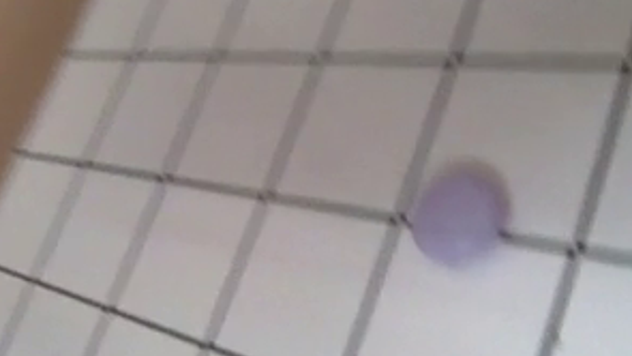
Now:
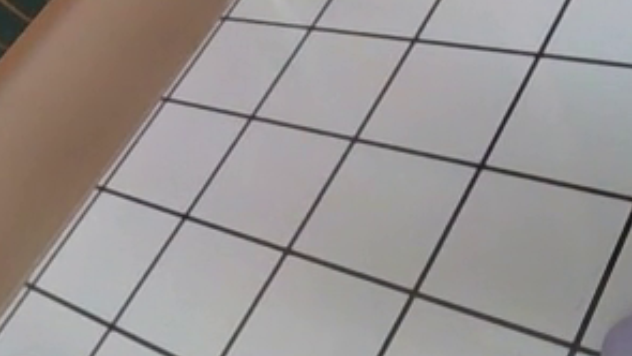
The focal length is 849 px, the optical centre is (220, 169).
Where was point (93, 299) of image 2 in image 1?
[18, 259]
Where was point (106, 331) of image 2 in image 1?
[31, 286]
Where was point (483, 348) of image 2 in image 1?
[321, 236]
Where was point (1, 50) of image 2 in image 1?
out of view
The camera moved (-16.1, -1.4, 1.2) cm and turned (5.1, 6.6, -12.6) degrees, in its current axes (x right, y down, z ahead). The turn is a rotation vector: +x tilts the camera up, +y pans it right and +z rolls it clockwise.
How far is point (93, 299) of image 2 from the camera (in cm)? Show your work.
Match in image 1: (18, 259)
Lens distortion: small
Without the rotation = (18, 259) rotated by (-5.1, -6.6, 12.6) degrees = (-115, 281)
Disparity in x = -115 - 93 = -208 px
Pixels from centre = -115 - 220 = -335 px
Depth = (focal length × move right - pixels from centre × move ahead) / disparity = (849 × (-16.1) - (-335) × 1.2) / (-208) = (-13668.9 - (-402)) / (-208) = -13266.9 / (-208) = 63.8 cm
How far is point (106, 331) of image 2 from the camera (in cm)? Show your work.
Match in image 1: (31, 286)
Lens distortion: small
Without the rotation = (31, 286) rotated by (-5.1, -6.6, 12.6) degrees = (-109, 311)
Disparity in x = -109 - 106 = -215 px
Pixels from centre = -109 - 220 = -329 px
Depth = (focal length × move right - pixels from centre × move ahead) / disparity = (849 × (-16.1) - (-329) × 1.2) / (-215) = (-13668.9 - (-394.8)) / (-215) = -13274.1 / (-215) = 61.7 cm
